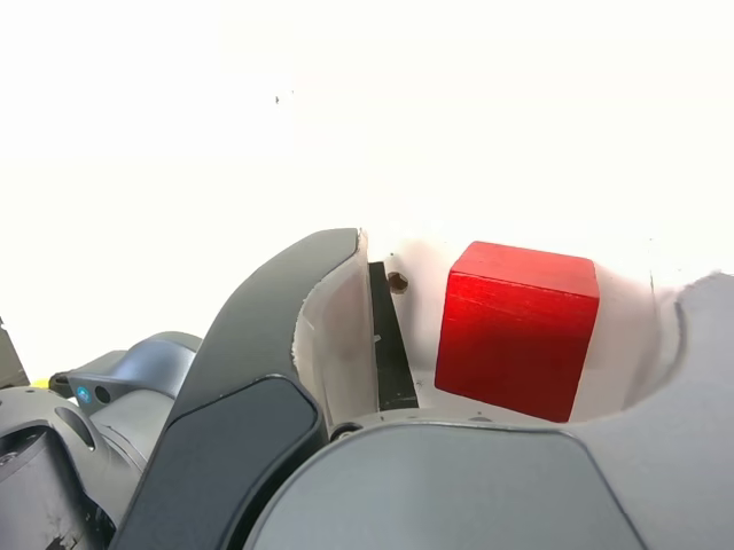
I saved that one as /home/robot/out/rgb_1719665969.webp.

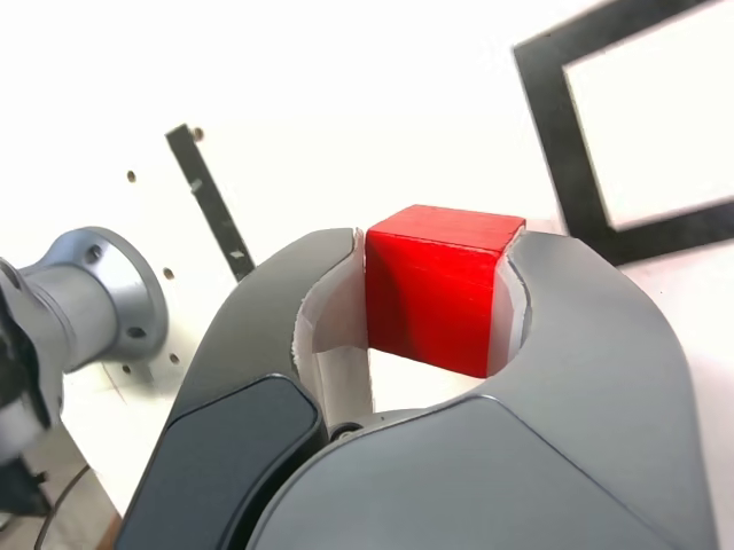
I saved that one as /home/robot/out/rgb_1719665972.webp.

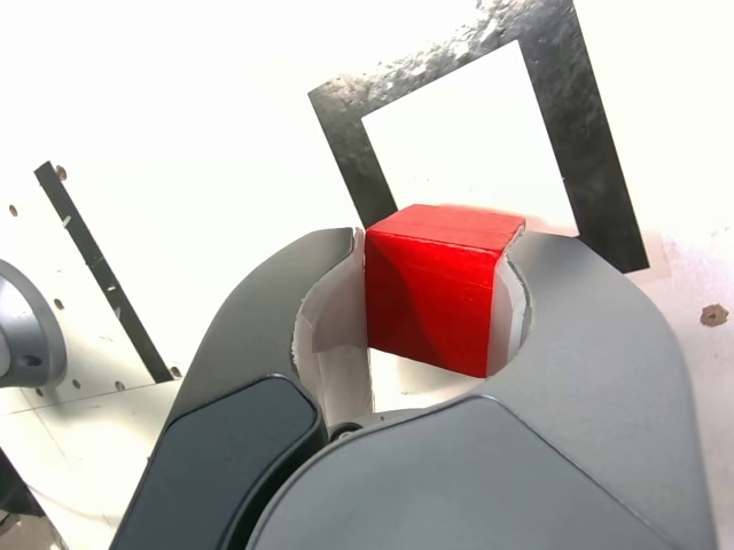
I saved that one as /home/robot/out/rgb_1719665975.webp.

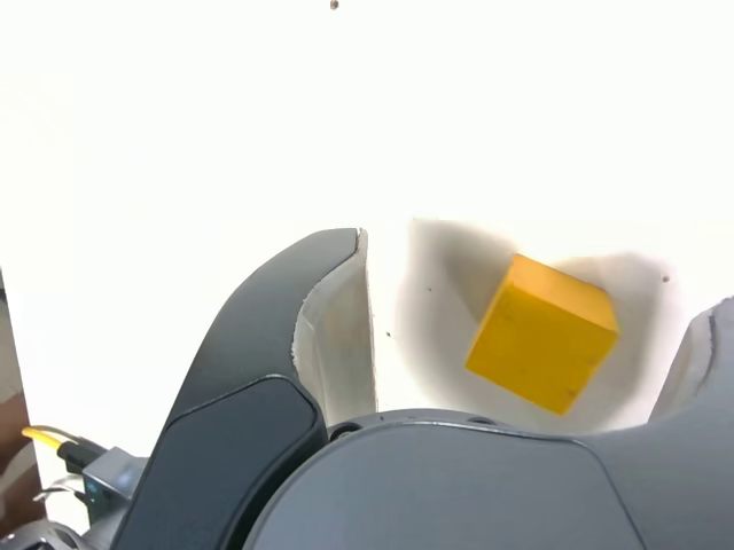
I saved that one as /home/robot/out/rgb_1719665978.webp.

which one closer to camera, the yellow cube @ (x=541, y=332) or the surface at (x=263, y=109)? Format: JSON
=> {"answer": "yellow cube @ (x=541, y=332)"}
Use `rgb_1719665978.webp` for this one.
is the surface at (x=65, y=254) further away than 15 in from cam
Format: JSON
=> {"answer": false}
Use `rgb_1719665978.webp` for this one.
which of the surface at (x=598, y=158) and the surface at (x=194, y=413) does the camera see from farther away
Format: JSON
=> {"answer": "surface at (x=598, y=158)"}
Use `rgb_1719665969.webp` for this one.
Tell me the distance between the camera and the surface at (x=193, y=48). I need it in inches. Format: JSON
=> {"answer_in": 7.3}
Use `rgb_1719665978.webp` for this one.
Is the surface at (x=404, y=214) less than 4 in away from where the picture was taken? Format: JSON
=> {"answer": false}
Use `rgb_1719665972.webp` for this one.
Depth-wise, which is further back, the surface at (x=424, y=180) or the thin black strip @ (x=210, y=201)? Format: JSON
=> {"answer": "thin black strip @ (x=210, y=201)"}
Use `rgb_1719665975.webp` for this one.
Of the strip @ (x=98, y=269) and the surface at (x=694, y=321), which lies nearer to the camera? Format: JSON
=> {"answer": "surface at (x=694, y=321)"}
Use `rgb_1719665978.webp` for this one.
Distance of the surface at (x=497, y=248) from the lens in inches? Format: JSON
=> {"answer_in": 7.5}
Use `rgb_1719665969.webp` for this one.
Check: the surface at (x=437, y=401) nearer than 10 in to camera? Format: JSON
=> {"answer": true}
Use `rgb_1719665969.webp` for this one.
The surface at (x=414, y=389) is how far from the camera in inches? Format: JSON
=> {"answer_in": 7.7}
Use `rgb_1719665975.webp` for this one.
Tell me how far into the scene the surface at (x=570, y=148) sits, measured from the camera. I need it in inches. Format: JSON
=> {"answer_in": 5.9}
